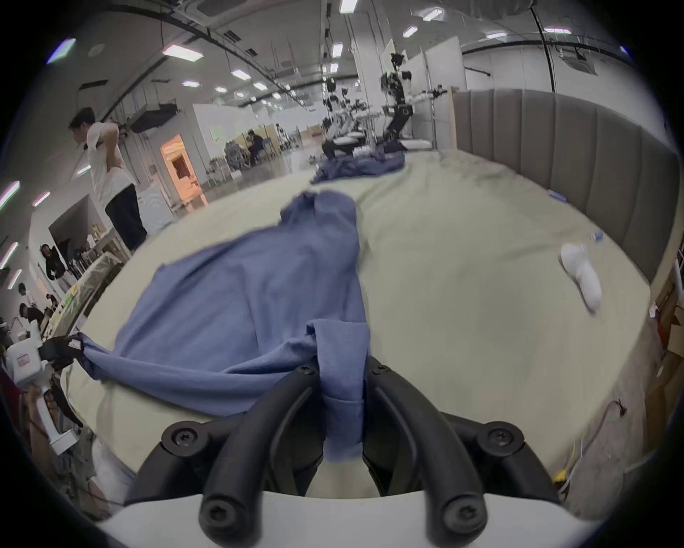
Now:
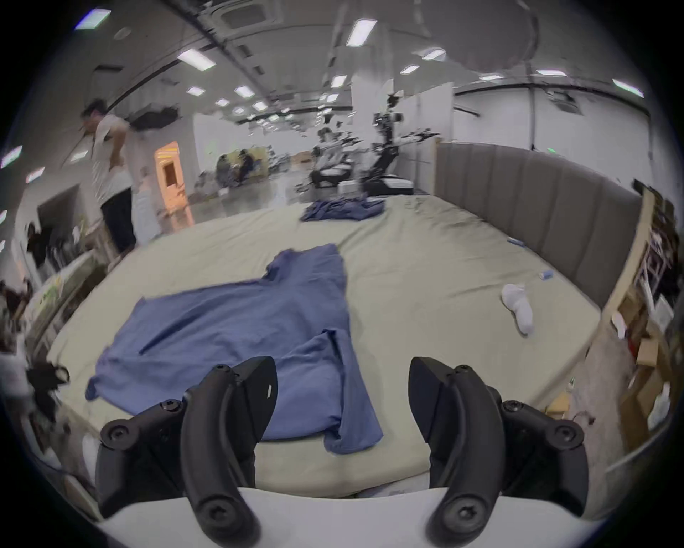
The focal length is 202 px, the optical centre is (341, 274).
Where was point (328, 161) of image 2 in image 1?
[340, 129]
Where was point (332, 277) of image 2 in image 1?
[347, 239]
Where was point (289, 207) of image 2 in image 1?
[300, 173]
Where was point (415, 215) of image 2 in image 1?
[441, 168]
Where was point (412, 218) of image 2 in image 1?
[438, 171]
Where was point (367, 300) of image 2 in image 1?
[395, 265]
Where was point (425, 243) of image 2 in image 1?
[457, 196]
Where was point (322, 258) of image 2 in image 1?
[334, 218]
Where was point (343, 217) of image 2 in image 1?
[358, 174]
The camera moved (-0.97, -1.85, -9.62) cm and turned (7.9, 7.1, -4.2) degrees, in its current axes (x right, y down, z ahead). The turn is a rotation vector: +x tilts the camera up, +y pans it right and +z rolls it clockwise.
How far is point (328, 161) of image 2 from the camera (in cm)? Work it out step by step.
Same point in image 1: (340, 129)
Lens distortion: too large to triangulate
Depth ~ 390.2 cm
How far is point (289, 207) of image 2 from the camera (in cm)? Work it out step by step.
Same point in image 1: (300, 173)
Lens distortion: too large to triangulate
Depth ~ 97.8 cm
